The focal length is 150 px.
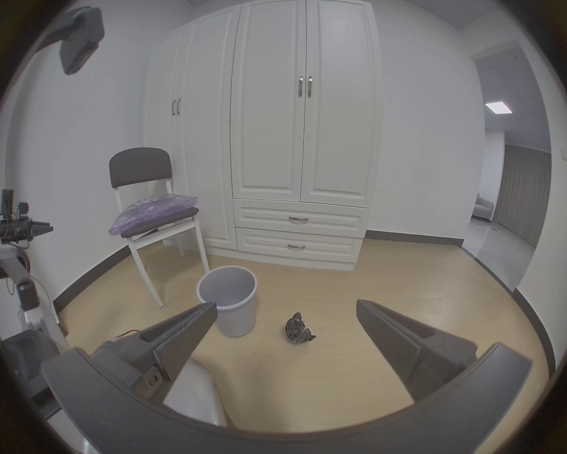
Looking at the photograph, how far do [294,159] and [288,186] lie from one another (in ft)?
0.481

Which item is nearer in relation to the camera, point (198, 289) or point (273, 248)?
point (198, 289)

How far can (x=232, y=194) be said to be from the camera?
0.868 meters

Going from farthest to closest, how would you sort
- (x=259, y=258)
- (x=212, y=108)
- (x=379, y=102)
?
(x=259, y=258) → (x=212, y=108) → (x=379, y=102)

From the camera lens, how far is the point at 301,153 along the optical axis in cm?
72.5

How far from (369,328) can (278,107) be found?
0.873m

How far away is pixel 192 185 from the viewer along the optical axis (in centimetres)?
88.7

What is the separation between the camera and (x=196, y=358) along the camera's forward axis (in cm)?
43.0

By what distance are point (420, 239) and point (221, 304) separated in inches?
75.93

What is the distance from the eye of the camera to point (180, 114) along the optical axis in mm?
703

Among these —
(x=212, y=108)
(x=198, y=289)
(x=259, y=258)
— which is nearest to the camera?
(x=198, y=289)

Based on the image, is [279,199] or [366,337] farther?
[279,199]

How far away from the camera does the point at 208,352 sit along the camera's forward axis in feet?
1.511

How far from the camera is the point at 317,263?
0.973 metres

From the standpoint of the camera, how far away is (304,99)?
61.1 cm

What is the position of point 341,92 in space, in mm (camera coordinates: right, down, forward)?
(280, -653, 567)

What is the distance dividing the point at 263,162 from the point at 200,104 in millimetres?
534

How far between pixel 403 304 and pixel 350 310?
0.342 metres

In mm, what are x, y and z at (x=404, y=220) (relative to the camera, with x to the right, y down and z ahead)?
(1219, -69, 1303)

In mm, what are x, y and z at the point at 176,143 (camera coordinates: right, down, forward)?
(-695, -542, 786)

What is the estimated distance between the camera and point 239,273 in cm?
62.7

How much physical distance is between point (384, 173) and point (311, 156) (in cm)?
89.9

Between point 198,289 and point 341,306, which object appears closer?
point 198,289
